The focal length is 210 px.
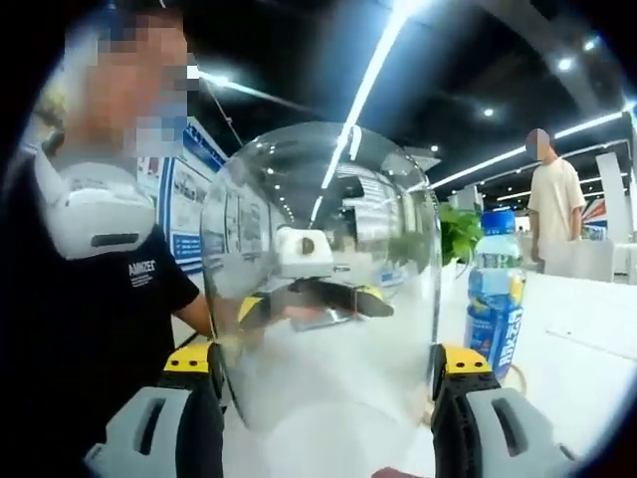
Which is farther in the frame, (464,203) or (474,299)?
(464,203)

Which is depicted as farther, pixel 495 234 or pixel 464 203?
pixel 464 203

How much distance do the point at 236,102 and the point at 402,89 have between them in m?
2.265

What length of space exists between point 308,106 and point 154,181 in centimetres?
221.3

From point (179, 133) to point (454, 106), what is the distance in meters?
3.528

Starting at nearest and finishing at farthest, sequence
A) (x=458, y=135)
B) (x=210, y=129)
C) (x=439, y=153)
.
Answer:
(x=210, y=129)
(x=458, y=135)
(x=439, y=153)

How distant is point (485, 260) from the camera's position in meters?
0.166

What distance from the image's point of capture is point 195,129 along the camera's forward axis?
1927 mm

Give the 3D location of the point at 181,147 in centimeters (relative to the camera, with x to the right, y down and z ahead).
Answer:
(-156.1, -104.0, 168.0)

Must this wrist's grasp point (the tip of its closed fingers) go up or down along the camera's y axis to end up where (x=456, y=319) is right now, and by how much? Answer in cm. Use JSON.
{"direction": "down", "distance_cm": 12.2}

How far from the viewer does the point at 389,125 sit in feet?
9.623

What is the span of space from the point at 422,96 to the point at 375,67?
3.551 feet

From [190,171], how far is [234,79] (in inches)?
50.53

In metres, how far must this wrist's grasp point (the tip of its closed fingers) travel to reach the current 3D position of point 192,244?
2.403

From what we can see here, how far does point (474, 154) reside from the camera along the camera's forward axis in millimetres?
3143

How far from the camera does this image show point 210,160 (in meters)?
2.502

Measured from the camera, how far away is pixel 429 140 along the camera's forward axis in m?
3.123

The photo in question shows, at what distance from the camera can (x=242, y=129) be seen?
296.4 cm

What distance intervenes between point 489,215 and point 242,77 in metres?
2.864

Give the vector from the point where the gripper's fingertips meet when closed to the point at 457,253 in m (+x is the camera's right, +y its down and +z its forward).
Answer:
(0.341, -0.032, 0.366)

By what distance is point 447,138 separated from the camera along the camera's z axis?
2943 mm

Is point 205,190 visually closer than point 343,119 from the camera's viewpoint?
Yes

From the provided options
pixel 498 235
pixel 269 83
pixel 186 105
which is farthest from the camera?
pixel 269 83

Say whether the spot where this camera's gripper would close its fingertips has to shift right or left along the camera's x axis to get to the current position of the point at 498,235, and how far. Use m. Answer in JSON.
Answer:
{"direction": "right", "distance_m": 0.158}

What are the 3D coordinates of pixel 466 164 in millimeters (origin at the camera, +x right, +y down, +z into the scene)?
(2970, -1711, 3552)

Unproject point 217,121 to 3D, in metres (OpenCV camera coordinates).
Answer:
(-1.668, -1.866, 2.479)

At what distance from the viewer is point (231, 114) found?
8.171 feet
